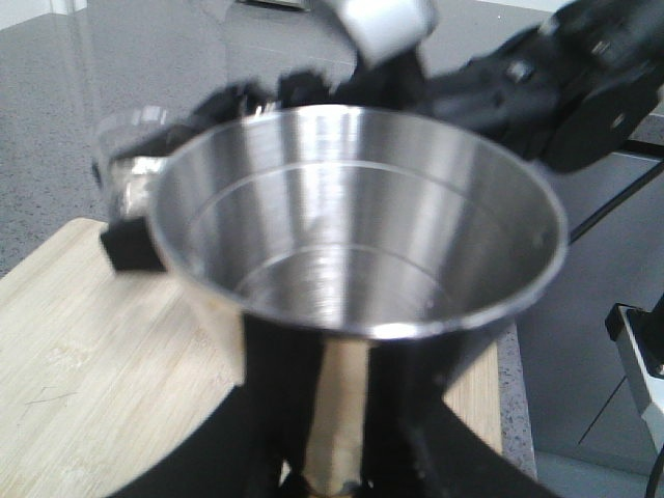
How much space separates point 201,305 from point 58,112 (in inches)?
20.66

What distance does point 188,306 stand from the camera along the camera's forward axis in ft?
0.952

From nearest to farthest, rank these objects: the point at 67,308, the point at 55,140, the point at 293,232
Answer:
the point at 293,232 → the point at 67,308 → the point at 55,140

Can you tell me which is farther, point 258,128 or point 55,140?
point 55,140

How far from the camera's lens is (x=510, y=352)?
1.023 ft

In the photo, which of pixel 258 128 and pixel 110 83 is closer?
pixel 258 128

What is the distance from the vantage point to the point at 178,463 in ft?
0.204

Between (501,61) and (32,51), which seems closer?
(501,61)

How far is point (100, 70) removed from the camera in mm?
608

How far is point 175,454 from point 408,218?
0.070 metres

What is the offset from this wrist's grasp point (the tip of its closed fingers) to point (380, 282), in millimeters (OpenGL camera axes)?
(12, 20, -7)

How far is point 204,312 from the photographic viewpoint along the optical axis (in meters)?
0.065

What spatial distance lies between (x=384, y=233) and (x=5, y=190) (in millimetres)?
380

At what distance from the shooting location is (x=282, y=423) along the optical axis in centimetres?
7.5

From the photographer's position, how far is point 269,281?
11.8cm

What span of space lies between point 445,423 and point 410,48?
16.5 centimetres

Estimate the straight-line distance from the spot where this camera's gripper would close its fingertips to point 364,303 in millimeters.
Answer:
19

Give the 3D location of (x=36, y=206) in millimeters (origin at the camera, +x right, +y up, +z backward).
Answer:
(-218, 16, -381)

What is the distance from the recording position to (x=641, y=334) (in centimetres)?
50.5

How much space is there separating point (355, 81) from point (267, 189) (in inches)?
5.66

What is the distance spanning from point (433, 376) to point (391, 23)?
15.7 centimetres

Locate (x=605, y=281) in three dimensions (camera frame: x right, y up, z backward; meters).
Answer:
(0.460, -0.090, -0.870)

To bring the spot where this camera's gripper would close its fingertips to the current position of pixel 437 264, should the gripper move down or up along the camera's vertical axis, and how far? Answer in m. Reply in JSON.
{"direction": "up", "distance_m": 0.025}

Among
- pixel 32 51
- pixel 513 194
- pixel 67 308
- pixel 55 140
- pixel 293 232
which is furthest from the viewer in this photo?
pixel 32 51

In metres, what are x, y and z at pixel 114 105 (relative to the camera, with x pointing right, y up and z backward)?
(-0.226, 0.128, -0.535)

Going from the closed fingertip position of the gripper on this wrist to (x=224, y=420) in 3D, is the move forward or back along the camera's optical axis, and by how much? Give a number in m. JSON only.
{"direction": "back", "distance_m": 0.043}

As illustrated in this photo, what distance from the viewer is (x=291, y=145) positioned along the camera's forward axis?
10.9 centimetres
